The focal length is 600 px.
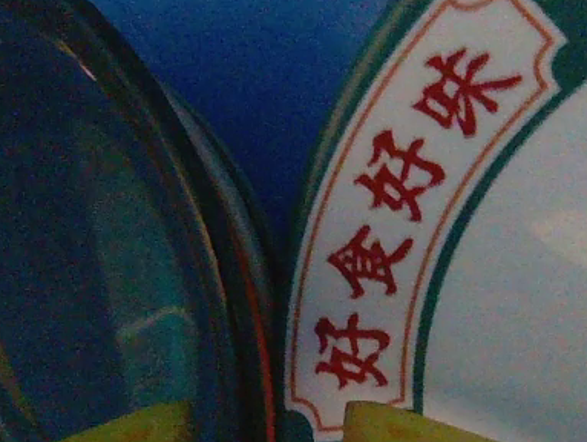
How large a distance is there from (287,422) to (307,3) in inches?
3.33

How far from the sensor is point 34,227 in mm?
136

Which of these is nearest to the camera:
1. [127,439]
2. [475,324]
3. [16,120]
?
[127,439]

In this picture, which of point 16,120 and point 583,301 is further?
point 16,120

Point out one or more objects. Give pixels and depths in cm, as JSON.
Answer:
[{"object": "black plate", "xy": [43, 234], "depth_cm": 13.4}, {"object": "green-rimmed white plate", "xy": [564, 221], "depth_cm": 9.0}]

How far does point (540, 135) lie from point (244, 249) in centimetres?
5.0

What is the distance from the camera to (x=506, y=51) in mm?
86

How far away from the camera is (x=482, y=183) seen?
0.305 feet

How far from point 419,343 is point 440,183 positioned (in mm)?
27

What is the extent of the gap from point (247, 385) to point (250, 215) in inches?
1.24

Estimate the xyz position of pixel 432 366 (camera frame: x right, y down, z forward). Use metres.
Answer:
(0.023, 0.024, 0.103)

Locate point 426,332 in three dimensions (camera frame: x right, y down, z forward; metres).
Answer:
(0.022, 0.019, 0.102)

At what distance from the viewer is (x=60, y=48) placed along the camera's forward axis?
10.0 centimetres

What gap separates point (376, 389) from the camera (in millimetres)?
103

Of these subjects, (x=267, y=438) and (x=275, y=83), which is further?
(x=275, y=83)

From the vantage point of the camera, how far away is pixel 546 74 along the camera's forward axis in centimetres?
8.5

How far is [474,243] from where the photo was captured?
0.096 m

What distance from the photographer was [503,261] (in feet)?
0.312
